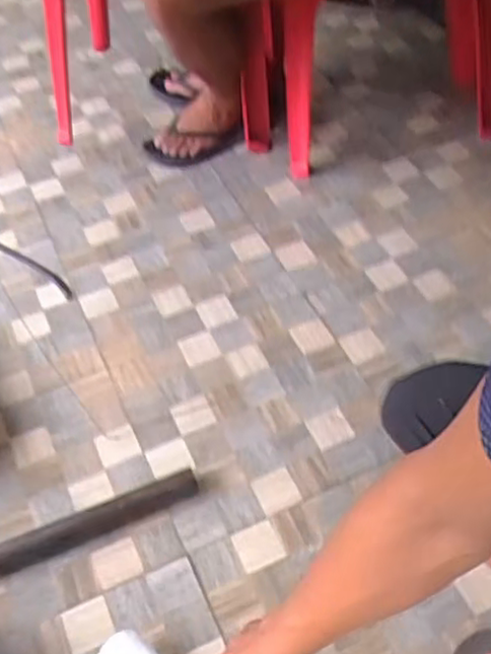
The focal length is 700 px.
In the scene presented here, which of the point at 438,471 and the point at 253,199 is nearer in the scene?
the point at 438,471

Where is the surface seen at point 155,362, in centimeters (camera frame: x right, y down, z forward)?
(-16.4, 6.7, 128.1)

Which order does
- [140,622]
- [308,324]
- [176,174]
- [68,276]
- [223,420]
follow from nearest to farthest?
[140,622] < [223,420] < [308,324] < [68,276] < [176,174]

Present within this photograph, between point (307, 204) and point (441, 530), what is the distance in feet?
3.82

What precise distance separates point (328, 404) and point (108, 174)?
2.646 ft

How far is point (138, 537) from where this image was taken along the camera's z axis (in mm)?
1054

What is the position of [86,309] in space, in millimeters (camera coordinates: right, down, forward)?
(-309, -31, 1376)

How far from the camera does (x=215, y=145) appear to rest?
5.593ft

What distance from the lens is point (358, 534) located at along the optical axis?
18.38 inches

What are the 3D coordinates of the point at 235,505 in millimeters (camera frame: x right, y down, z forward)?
(-15, 281, 1075)

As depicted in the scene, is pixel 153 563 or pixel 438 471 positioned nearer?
pixel 438 471

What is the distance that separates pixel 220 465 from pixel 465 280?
24.15 inches

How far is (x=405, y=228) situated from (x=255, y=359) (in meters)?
0.46

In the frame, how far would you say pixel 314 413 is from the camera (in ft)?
3.88

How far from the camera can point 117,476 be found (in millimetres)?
1132

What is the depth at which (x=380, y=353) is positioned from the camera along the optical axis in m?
1.26

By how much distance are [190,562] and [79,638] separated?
0.614ft

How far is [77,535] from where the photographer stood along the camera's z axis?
41.25 inches

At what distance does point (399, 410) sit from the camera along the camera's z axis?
738 mm

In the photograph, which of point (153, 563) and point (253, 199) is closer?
point (153, 563)

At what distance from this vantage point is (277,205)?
149.1cm

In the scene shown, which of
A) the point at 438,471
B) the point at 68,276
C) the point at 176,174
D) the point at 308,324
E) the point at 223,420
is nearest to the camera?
the point at 438,471

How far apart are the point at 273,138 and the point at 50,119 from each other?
56.7cm
